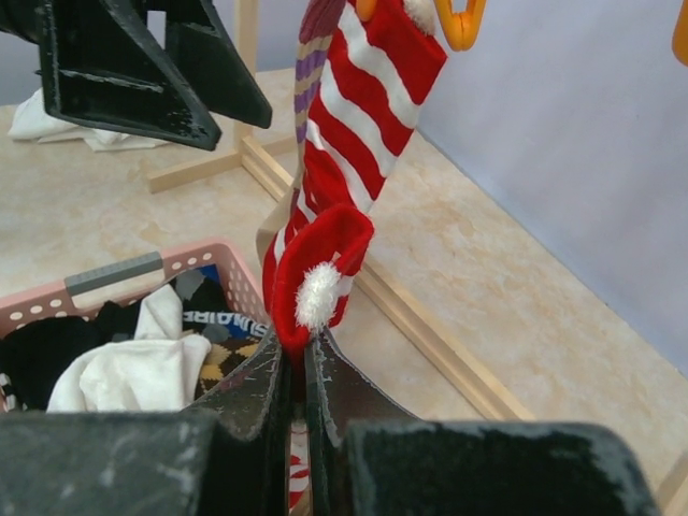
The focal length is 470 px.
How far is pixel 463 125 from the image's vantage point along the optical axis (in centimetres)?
74.3

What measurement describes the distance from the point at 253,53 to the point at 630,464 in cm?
57.9

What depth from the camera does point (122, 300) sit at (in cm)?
40.3

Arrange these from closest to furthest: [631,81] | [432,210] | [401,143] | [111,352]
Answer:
[401,143], [111,352], [631,81], [432,210]

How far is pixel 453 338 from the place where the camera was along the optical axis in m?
0.458

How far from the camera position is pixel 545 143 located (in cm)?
63.5

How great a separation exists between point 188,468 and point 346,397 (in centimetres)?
5.5

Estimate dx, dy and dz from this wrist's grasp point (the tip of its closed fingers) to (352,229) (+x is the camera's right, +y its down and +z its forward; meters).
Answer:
(0.016, -0.031, 0.010)

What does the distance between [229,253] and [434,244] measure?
287mm

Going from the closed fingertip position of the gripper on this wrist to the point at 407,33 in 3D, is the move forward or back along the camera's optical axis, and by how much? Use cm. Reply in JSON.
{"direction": "forward", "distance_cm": 4.1}

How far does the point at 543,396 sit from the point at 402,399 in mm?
151

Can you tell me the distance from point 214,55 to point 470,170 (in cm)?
54.7

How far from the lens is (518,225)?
67.0cm

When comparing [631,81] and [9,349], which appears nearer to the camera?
[9,349]

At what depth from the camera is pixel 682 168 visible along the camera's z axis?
0.510 meters

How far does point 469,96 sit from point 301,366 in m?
0.702

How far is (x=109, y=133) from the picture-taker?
59.3cm

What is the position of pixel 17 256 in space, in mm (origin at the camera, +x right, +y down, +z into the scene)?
(-349, -2, 472)

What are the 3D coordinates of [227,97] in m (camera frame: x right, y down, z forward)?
(-0.072, -0.099, 0.283)

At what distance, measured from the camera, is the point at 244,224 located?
567 millimetres

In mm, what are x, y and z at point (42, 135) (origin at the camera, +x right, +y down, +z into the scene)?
(-402, -163, 591)

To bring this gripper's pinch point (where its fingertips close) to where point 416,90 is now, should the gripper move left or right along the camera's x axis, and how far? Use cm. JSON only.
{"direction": "right", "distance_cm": 4.3}

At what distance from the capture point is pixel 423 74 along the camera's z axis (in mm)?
189

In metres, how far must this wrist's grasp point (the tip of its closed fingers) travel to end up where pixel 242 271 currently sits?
0.278

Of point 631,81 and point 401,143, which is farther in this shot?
point 631,81

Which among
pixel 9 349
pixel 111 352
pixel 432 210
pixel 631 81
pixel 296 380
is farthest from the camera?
pixel 432 210

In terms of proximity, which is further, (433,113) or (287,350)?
(433,113)
